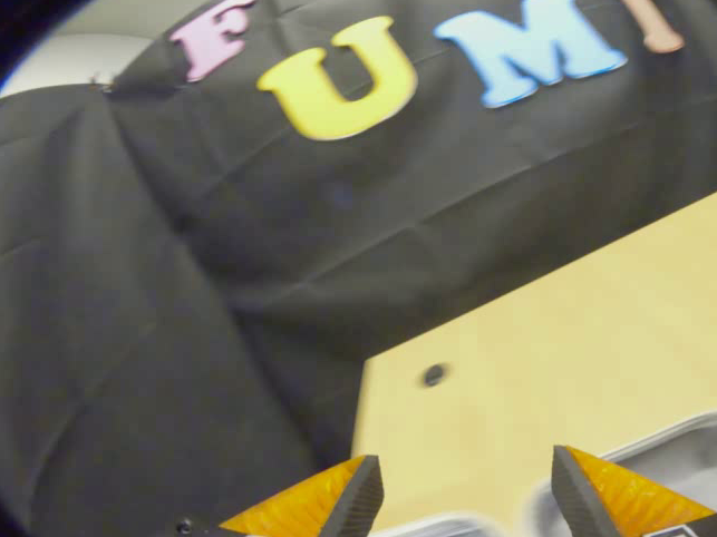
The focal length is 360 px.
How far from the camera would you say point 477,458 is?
14.97 inches

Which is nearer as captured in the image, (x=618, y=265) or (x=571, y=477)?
(x=571, y=477)

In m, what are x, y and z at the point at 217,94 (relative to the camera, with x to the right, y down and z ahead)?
(-0.501, -0.638, 0.970)

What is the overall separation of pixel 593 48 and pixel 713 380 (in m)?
0.947

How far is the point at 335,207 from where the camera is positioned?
0.961 meters

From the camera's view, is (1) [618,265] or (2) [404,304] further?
(2) [404,304]

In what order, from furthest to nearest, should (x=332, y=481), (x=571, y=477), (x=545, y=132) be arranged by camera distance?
1. (x=545, y=132)
2. (x=332, y=481)
3. (x=571, y=477)

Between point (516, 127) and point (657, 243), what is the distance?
46.8 centimetres

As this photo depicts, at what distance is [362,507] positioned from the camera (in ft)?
0.331

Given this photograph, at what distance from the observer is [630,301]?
455mm

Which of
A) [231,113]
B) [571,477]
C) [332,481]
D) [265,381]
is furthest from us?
[265,381]

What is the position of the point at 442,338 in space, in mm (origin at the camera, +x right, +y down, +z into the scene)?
(171, 164, 710)

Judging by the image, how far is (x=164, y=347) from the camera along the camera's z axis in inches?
34.87

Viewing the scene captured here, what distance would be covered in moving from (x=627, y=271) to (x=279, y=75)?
106.8 centimetres

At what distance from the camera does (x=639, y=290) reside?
1.512 ft

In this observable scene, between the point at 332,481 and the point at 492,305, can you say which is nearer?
the point at 332,481

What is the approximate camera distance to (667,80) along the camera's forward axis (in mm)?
570

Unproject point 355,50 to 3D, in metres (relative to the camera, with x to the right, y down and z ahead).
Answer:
(-0.063, -0.685, 0.824)

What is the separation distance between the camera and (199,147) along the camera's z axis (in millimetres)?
1036

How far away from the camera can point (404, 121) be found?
84.7 cm

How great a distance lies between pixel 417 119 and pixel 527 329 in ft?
2.103

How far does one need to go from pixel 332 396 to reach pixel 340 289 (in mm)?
438

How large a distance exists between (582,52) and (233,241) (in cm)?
117.6
